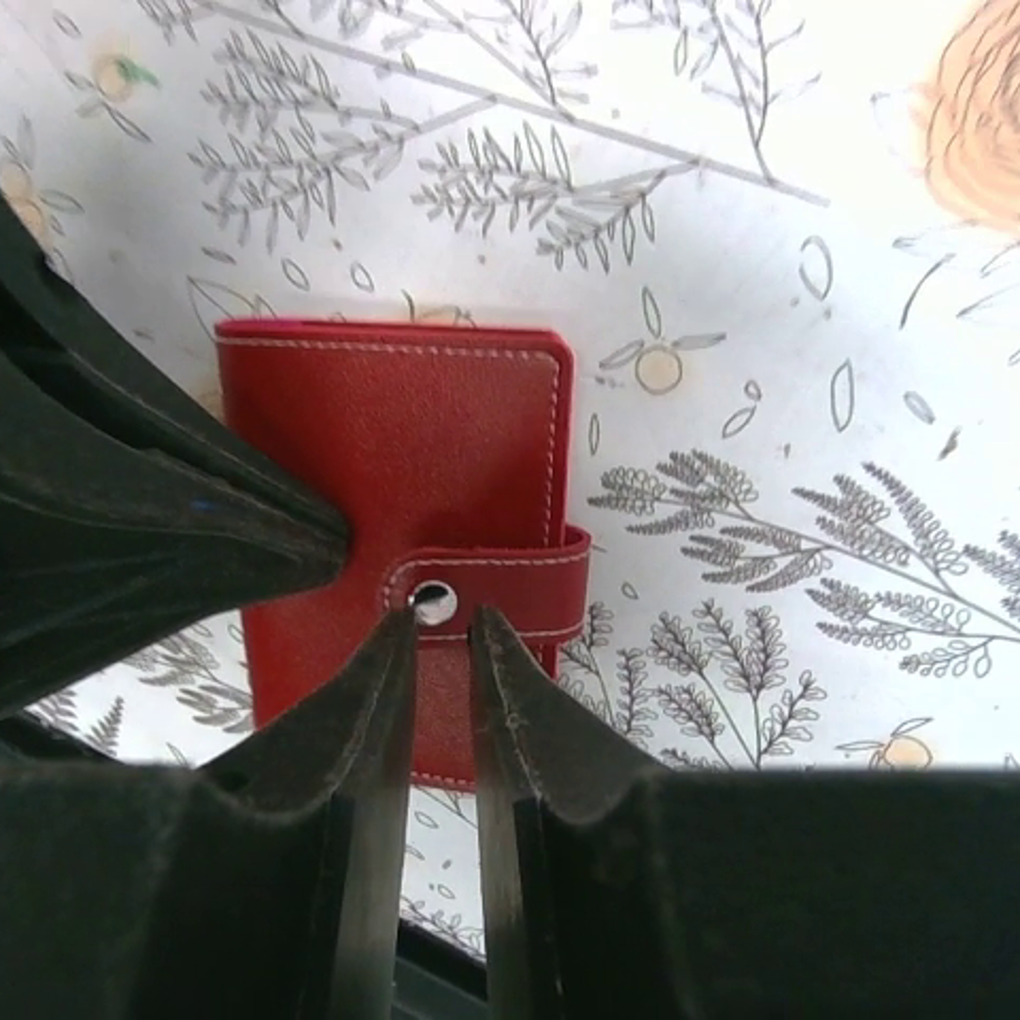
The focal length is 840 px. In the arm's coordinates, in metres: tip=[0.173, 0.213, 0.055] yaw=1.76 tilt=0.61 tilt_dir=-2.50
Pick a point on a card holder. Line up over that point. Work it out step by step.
Card holder: pixel (432, 430)
Where the gripper would land: (460, 601)
Gap right in the image ≈ -0.011 m
Gap up in the image ≈ 0.030 m
Image right, in the arm's axes = (cos(yaw), sin(yaw)) = (cos(1.76), sin(1.76)) = (-0.188, 0.982)
Image up, in the arm's axes = (-sin(yaw), cos(yaw)) = (-0.982, -0.188)
Move = gap right × image right + gap up × image up = -0.011 × (-0.188, 0.982) + 0.030 × (-0.982, -0.188) = (-0.027, -0.016) m
Goal = tip + move = (0.173, 0.213) + (-0.027, -0.016) = (0.146, 0.197) m
Distance to move = √((-0.027)² + (-0.016)²) = 0.031 m
Lined up to begin with (within 0.02 m)? 0.031 ≥ 0.02, so no
